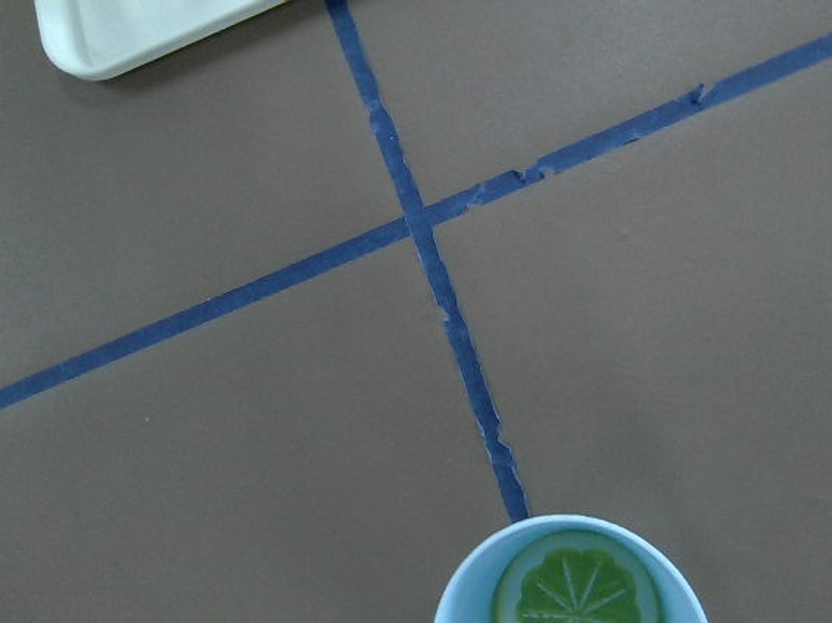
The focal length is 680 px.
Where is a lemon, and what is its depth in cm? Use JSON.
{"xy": [577, 611], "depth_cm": 23.9}
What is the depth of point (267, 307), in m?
0.312
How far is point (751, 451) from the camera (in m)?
0.262
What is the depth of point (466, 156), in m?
0.303
